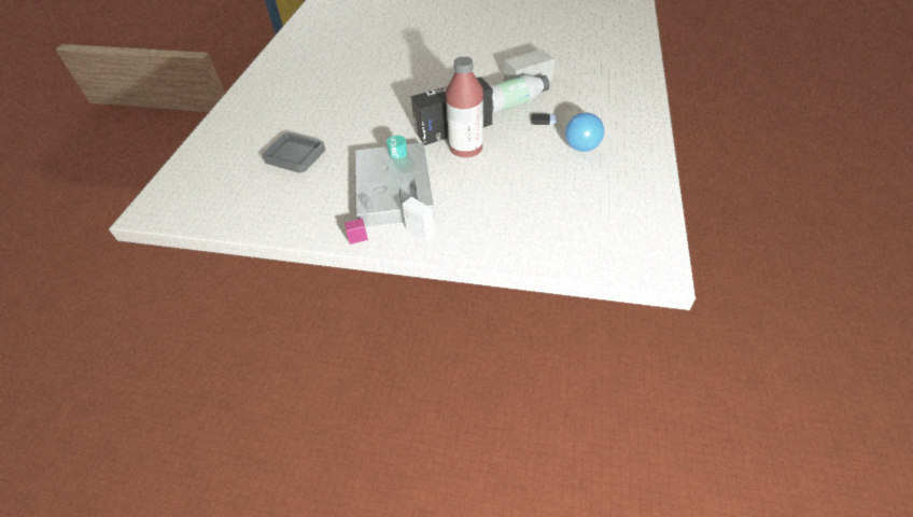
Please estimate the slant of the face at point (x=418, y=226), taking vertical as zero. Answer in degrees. 0 degrees.
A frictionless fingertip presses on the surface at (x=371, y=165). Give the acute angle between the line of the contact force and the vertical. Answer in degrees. 0 degrees.
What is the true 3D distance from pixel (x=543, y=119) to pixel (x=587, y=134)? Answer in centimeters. 13 cm.
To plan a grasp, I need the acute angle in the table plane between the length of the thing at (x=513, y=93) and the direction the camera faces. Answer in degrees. 66 degrees.
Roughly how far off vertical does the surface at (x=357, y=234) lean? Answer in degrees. 1 degree.
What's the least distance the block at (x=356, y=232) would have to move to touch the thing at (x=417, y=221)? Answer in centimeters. 6 cm.
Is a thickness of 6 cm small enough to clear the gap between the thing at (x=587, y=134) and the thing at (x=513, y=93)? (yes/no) Yes.
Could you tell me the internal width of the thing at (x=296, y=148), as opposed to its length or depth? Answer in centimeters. 7 cm.
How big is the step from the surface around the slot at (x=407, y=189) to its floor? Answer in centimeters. 3 cm.
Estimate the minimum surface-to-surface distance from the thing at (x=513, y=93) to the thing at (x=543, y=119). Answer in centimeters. 3 cm.
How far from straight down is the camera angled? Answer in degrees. 41 degrees.
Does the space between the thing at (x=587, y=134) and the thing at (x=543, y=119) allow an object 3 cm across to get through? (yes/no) Yes.
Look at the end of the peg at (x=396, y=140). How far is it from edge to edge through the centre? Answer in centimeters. 3 cm.
